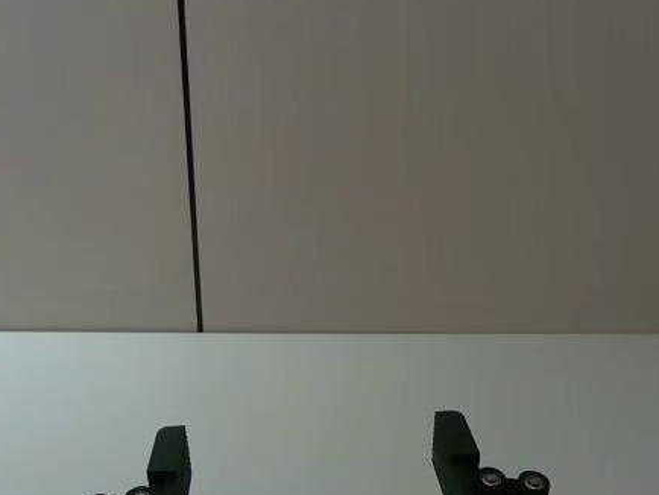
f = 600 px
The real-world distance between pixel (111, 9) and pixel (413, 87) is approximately 19.3 cm.
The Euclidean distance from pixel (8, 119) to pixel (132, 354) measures 18.5 cm.
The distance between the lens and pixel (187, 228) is 42.9 cm.
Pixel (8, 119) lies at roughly 38.7 cm from the camera.
